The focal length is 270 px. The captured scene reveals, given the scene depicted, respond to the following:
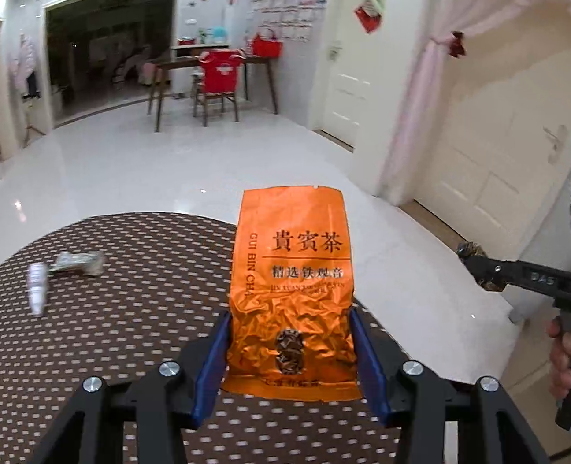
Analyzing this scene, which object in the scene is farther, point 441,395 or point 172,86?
point 172,86

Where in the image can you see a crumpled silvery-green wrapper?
(77, 263)

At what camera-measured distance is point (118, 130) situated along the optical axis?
2464 millimetres

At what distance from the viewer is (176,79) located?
3.412 m

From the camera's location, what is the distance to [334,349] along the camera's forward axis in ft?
0.321

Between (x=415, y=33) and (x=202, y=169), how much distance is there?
1.651 meters

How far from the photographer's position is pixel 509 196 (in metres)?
1.217

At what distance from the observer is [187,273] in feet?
0.816

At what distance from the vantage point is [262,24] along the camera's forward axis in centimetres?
268.5

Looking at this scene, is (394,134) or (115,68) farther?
(115,68)

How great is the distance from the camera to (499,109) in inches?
43.02

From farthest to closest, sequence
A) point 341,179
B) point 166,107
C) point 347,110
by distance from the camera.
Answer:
point 166,107
point 347,110
point 341,179

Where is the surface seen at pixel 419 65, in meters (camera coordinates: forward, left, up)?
(1.192, -0.749, 0.955)

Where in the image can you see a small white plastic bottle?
(36, 288)

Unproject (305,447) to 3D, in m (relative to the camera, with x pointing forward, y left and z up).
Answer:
(0.137, -0.013, -0.141)

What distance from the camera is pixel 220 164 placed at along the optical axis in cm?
193.5

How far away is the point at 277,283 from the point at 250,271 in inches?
0.52

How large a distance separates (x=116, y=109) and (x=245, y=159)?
2.826 metres

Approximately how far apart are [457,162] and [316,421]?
181.2 centimetres
